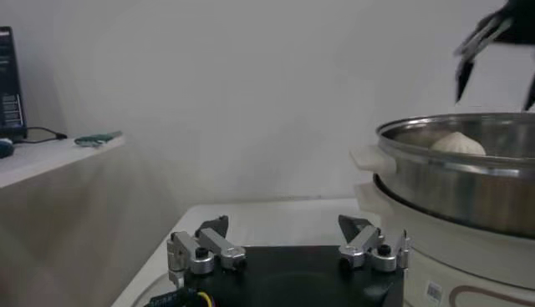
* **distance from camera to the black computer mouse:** 18.6 inches
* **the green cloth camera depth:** 20.5 inches
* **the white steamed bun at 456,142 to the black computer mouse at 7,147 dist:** 29.3 inches
